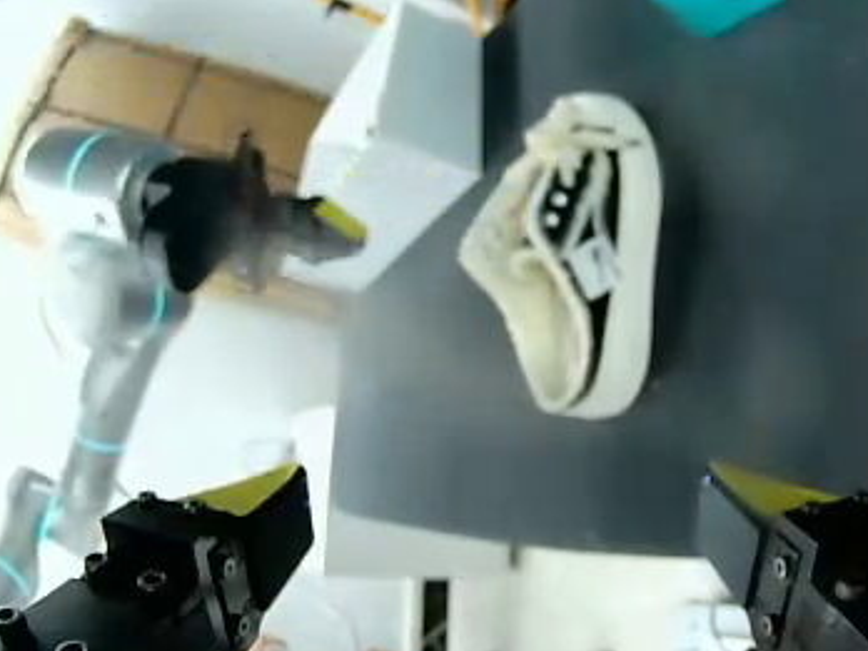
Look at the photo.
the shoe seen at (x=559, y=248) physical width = 0.137 meters.
